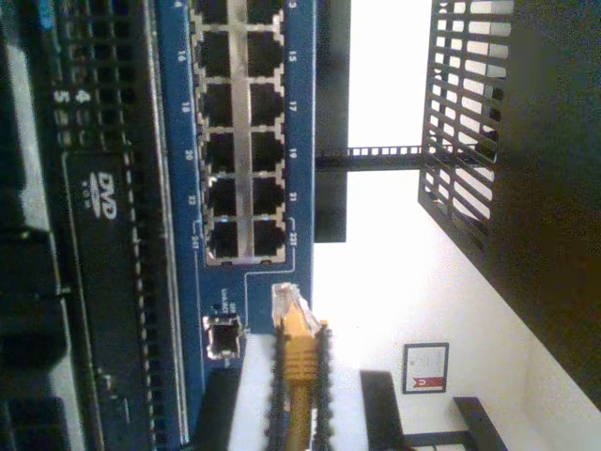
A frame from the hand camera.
Next, the distance between the blue switch at 179,169 and the small square socket at 223,336.
Answer: 0.059 meters
Next, the distance between the spot at 373,44 and the spot at 230,154.
Answer: 2.205 meters
Next, the distance between the spot at 365,66 and the spot at 551,147.
Answer: 2.029 meters
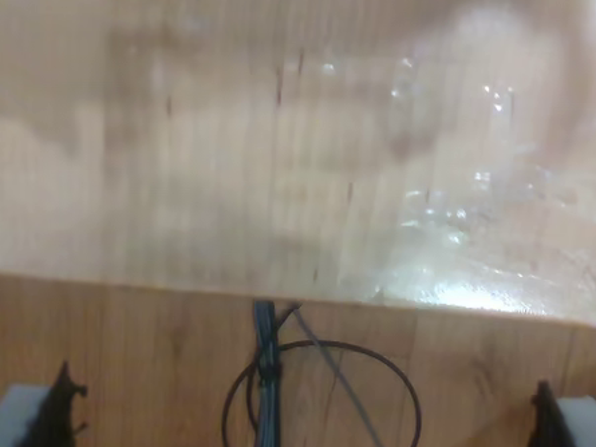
Next, the distance between the spot at 553,0 and the wooden floor at 138,390.
Answer: 0.812 meters
Next, the distance between the spot at 121,151 and the spot at 91,246.
Answer: 0.026 meters
Next, the distance between the spot at 119,157 and the spot at 446,432.
Answer: 0.819 meters
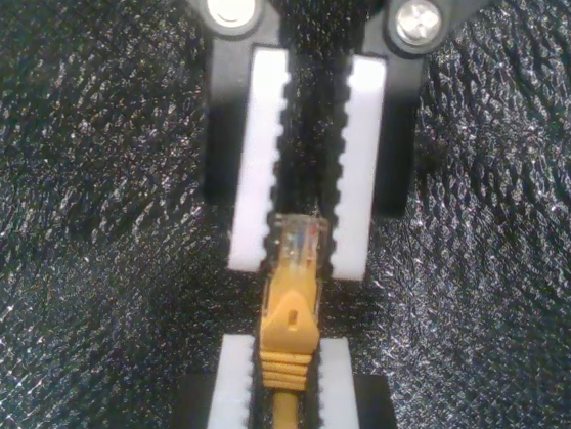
Next, the distance between the spot at 520,217 and the spot at 402,320.
Answer: 0.094 meters
Next, the distance between the spot at 484,365 and the spot at 480,311.
Answer: 0.031 meters
Next, the distance between the spot at 57,59 and the spot at 286,26.
Answer: 0.144 meters
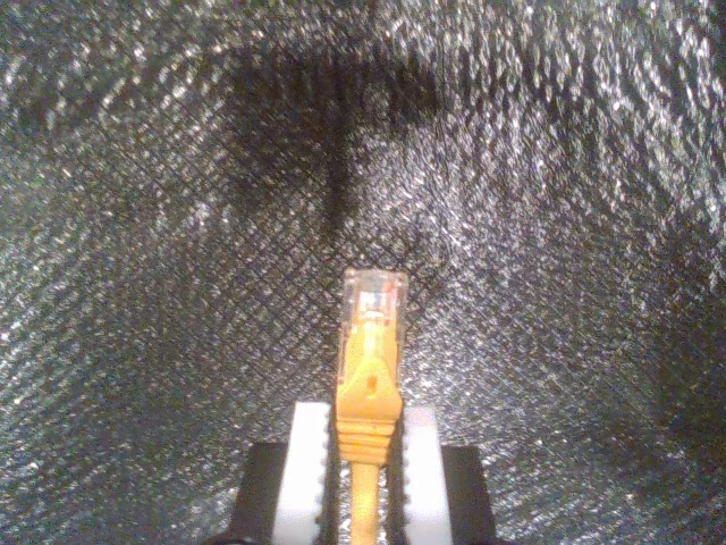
Next, the distance between the spot at 641,201 and the spot at 101,246.
Answer: 0.269 meters
Next, the distance between the spot at 556,307 and the spot at 554,165.
Answer: 0.071 meters
Next, the distance between the spot at 408,192 and the spot at 61,284.
Answer: 0.176 meters
